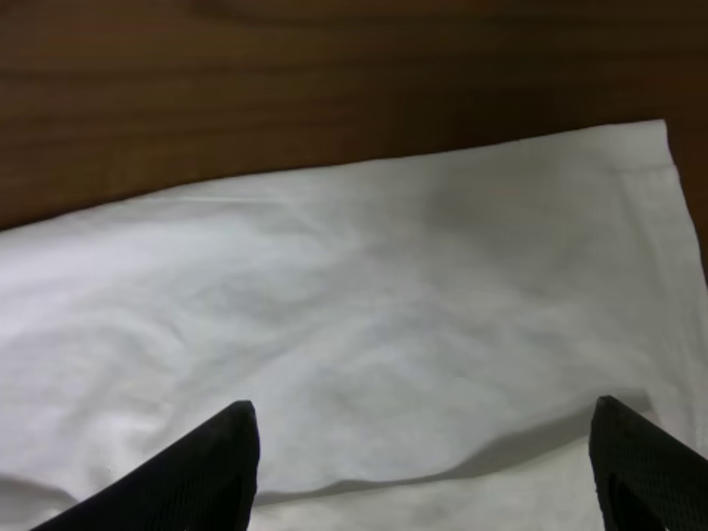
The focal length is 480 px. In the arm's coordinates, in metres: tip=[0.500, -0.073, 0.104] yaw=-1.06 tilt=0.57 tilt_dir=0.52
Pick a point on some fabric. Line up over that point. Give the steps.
Fabric: at (425, 449)
Spot straight below the gripper: (421, 382)
Offset right in the image ≈ 0.001 m
Offset up in the image ≈ -0.026 m
Image right, in the arm's axes = (cos(yaw), sin(yaw)) = (cos(-1.06), sin(-1.06)) = (0.489, -0.872)
Image up, in the arm's axes = (-sin(yaw), cos(yaw)) = (0.872, 0.489)
Move = offset right × image right + offset up × image up = 0.001 × (0.489, -0.872) + (-0.026) × (0.872, 0.489) = (-0.022, -0.014) m
Goal = tip + move = (0.500, -0.073) + (-0.022, -0.014) = (0.478, -0.087) m
Length of the move = √((-0.022)² + (-0.014)²) = 0.026 m
Lined up already (within 0.02 m)? 0.026 ≥ 0.02, so no
